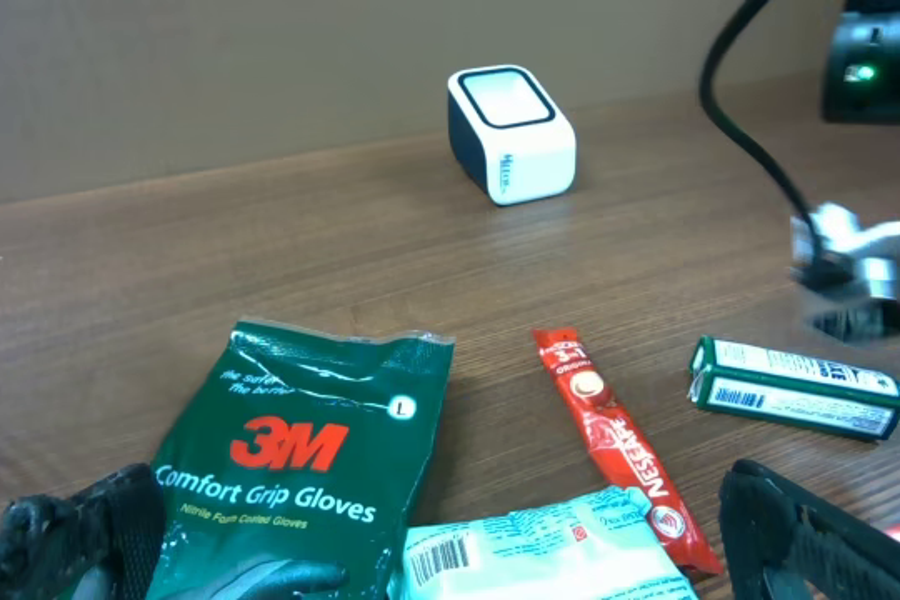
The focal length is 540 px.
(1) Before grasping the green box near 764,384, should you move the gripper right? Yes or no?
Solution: Yes.
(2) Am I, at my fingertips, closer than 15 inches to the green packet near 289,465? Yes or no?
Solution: Yes.
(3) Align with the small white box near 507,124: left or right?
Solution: Right.
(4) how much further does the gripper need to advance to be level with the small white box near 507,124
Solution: 41.7 centimetres.
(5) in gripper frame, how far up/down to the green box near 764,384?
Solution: 9.0 centimetres down.
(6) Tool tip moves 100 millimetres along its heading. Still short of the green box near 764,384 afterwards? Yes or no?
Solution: Yes.
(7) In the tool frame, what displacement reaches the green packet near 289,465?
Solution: 7.3 centimetres left, 10.8 centimetres down and 12.2 centimetres forward.
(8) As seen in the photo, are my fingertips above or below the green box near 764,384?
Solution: Below.
